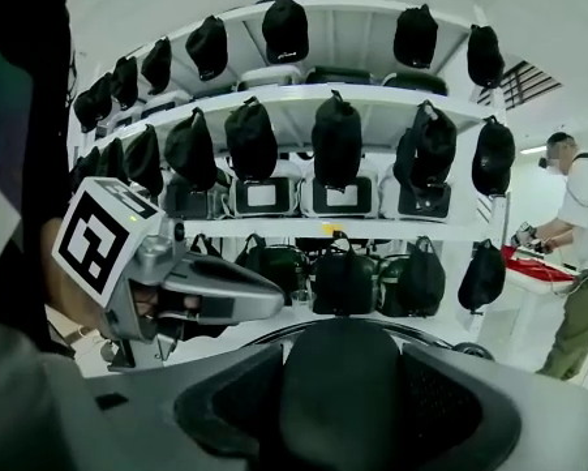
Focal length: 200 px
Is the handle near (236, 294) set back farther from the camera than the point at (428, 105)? Nope.
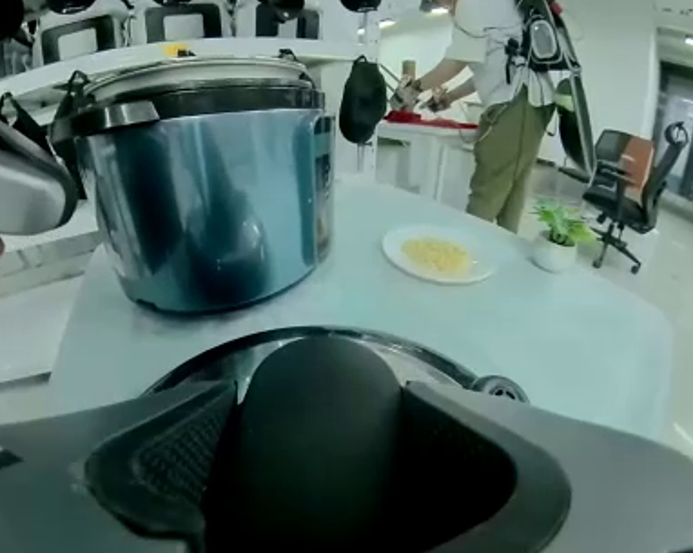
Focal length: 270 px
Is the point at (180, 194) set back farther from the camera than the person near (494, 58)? Nope.
